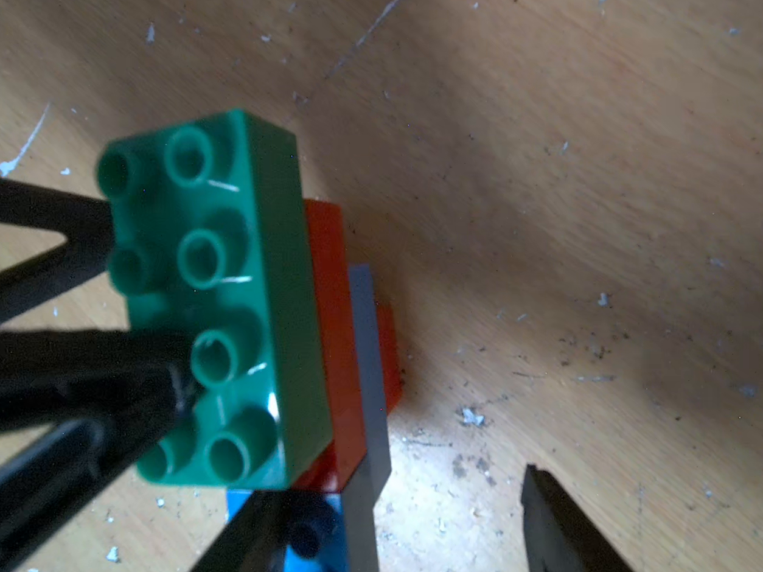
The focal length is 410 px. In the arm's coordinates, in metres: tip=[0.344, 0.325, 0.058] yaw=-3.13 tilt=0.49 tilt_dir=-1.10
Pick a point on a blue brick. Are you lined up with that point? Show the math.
Blue brick: at (320, 538)
Where the gripper would land: (428, 415)
Error right in the picture ≈ -0.013 m
Error up in the picture ≈ -0.003 m
Picture right, in the arm's axes = (cos(yaw), sin(yaw)) = (cos(-3.13), sin(-3.13)) = (-1.000, -0.012)
Picture up, in the arm's axes = (-sin(yaw), cos(yaw)) = (0.012, -1.000)
Move = error right · picture right + error up · picture up = -0.013 · (-1.000, -0.012) + (-0.003) · (0.012, -1.000) = (0.013, 0.003) m
Target = tip + move = (0.344, 0.325) + (0.013, 0.003) = (0.357, 0.328) m
Distance to move = √(0.013² + 0.003²) = 0.013 m
Lined up (within 0.02 m)? 0.013 < 0.02, so yes
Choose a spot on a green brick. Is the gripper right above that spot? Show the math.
Green brick: at (216, 292)
Where the gripper would land: (428, 415)
Error right in the picture ≈ -0.025 m
Error up in the picture ≈ 0.046 m
Picture right, in the arm's axes = (cos(yaw), sin(yaw)) = (cos(-3.13), sin(-3.13)) = (-1.000, -0.012)
Picture up, in the arm's axes = (-sin(yaw), cos(yaw)) = (0.012, -1.000)
Move = error right · picture right + error up · picture up = -0.025 · (-1.000, -0.012) + 0.046 · (0.012, -1.000) = (0.026, -0.046) m
Target = tip + move = (0.344, 0.325) + (0.026, -0.046) = (0.370, 0.279) m
Distance to move = √(0.026² + (-0.046)²) = 0.053 m
Lined up (within 0.02 m)? 0.053 ≥ 0.02, so no
